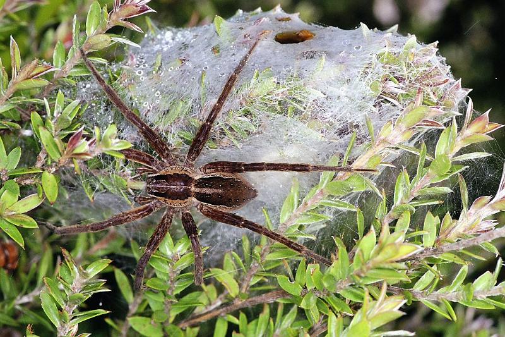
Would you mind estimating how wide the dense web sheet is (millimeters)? I'd say 34 mm.
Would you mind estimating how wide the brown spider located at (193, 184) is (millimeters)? I'd say 45 mm.
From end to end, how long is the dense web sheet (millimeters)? I make the dense web sheet about 63 mm.
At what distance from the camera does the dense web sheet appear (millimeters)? It's roughly 102 mm from the lens.
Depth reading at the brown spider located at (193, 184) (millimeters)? It's roughly 119 mm from the lens.
